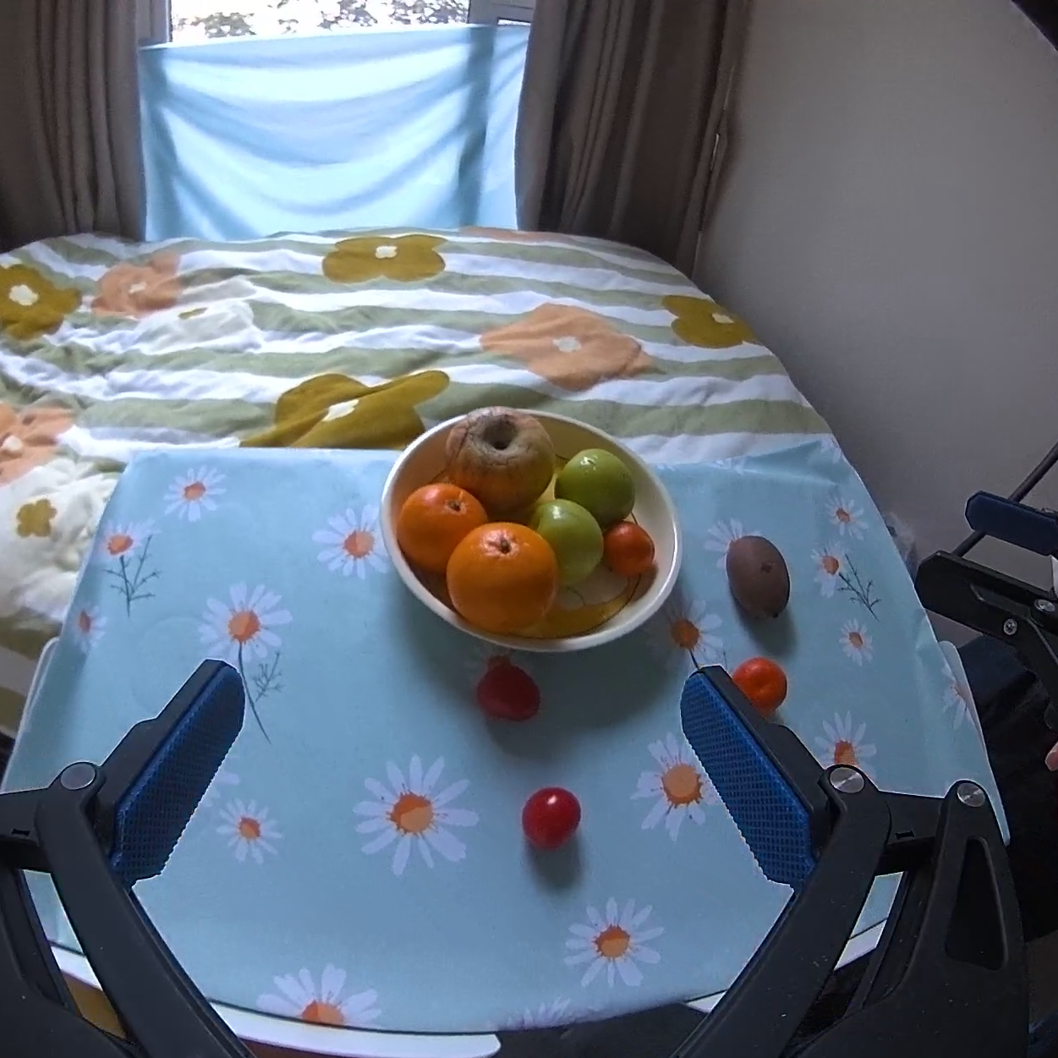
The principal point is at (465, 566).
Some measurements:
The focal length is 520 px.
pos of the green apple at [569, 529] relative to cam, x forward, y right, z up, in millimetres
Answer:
[301, 61, -7]
